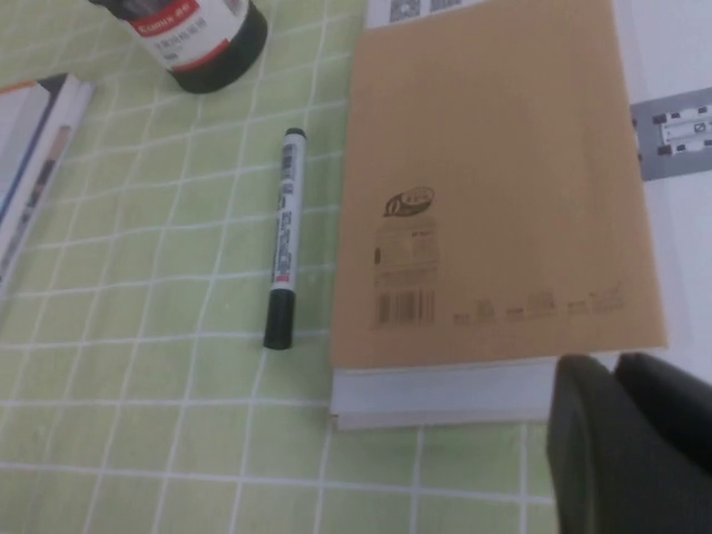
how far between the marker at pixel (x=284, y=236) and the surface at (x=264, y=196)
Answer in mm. About 54 mm.
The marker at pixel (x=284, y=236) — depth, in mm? About 389 mm.
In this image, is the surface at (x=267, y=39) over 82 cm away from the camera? No.
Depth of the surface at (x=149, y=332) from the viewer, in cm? About 42 cm.
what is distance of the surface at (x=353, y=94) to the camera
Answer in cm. About 39 cm.
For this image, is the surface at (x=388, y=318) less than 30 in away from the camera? Yes.
